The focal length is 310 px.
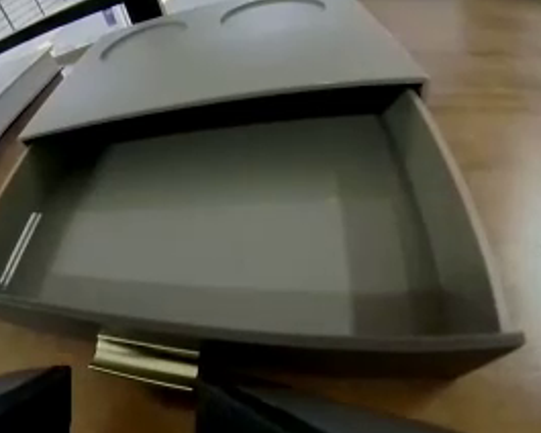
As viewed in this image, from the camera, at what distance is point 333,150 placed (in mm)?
166

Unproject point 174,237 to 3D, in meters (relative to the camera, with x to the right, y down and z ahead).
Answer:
(-0.043, 0.010, 0.136)

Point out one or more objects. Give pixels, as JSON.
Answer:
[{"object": "small brass handle", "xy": [143, 362]}]

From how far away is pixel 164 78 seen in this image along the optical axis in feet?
0.58

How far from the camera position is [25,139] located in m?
0.15

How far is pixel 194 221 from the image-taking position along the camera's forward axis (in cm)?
13.9

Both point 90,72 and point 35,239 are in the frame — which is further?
point 90,72

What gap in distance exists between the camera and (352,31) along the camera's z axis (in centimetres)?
18.9

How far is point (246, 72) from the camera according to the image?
16.9 cm

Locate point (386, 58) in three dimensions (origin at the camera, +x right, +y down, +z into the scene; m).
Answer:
(0.066, -0.080, 0.164)

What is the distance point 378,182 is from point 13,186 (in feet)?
0.60

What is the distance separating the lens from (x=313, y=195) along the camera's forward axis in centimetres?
15.0

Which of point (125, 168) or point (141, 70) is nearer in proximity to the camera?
point (125, 168)

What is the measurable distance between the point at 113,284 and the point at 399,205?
137mm

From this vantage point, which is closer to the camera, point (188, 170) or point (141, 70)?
point (188, 170)

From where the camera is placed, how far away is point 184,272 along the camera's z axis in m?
0.13

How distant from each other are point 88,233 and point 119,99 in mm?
93
